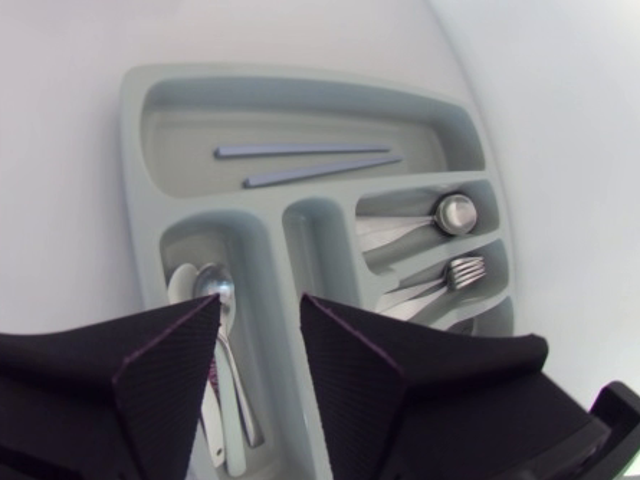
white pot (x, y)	White pot not visible.
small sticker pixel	Not visible.
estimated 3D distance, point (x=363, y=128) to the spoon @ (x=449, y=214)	0.128 m.
